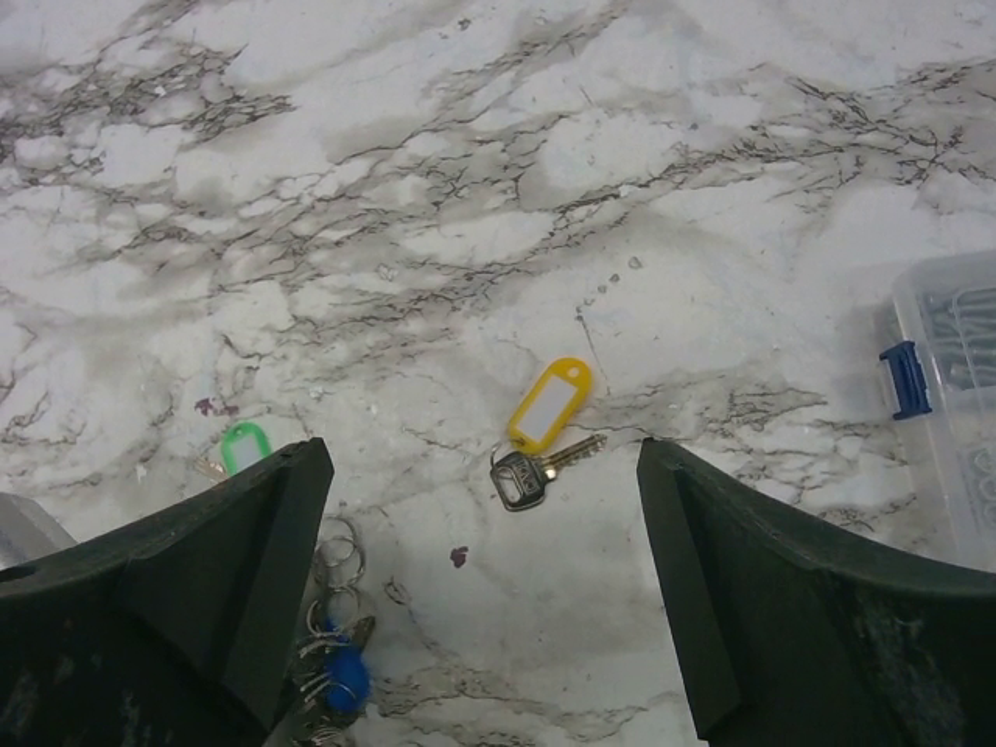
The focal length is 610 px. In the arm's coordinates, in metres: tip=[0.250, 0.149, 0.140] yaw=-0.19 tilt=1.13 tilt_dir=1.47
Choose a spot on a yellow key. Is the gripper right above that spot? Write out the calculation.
Yellow key: pixel (548, 411)
Going straight down, the gripper lands at: (545, 491)
Offset right in the picture: about 0.004 m
Offset up in the picture: about 0.034 m
Picture right, in the arm's axes = (cos(yaw), sin(yaw)) = (cos(-0.19), sin(-0.19)) = (0.982, -0.189)
Picture up, in the arm's axes = (-sin(yaw), cos(yaw)) = (0.189, 0.982)
Move = offset right * picture right + offset up * picture up = 0.004 * (0.982, -0.189) + 0.034 * (0.189, 0.982) = (0.010, 0.033) m
Target = tip + move = (0.250, 0.149) + (0.010, 0.033) = (0.260, 0.182) m
Length of the move = sqrt(0.010^2 + 0.033^2) = 0.034 m
Lined up (within 0.02 m)? 0.034 >= 0.02, so no
